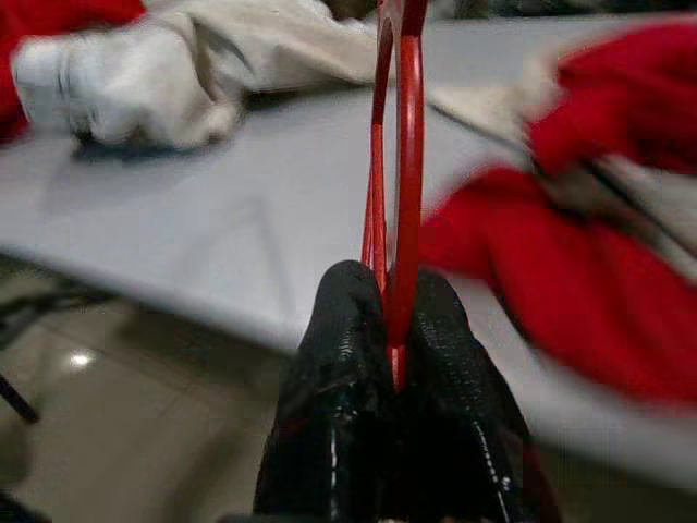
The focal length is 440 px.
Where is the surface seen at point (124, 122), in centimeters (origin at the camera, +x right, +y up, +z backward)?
(-15.2, 9.1, -30.2)

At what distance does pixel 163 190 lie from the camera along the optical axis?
302 mm

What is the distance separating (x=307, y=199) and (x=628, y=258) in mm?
168

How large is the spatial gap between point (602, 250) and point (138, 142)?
34.8cm

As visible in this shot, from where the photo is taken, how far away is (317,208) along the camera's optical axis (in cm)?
25.6

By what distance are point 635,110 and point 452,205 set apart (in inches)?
3.31

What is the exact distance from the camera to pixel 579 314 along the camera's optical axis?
15.4 centimetres

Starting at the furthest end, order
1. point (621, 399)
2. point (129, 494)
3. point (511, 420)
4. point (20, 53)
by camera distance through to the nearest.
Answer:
point (129, 494), point (20, 53), point (621, 399), point (511, 420)

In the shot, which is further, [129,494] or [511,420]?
[129,494]

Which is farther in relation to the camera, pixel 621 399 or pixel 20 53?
pixel 20 53

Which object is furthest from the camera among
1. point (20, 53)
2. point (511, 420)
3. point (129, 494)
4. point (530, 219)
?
point (129, 494)

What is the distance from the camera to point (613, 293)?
0.519 feet

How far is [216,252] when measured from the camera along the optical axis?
0.768ft

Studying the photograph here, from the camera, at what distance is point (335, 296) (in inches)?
2.86

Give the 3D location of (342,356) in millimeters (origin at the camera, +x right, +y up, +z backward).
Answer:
(-1, -14, -61)

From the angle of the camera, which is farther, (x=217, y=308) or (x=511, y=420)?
(x=217, y=308)

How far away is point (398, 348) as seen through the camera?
7.1cm

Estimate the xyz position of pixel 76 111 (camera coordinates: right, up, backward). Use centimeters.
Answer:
(-17.7, 9.4, -29.1)

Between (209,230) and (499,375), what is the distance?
0.703ft

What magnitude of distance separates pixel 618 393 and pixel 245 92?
363 mm

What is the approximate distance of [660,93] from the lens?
0.577 feet

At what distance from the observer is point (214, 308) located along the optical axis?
0.199 metres

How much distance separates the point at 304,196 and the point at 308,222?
3.0cm
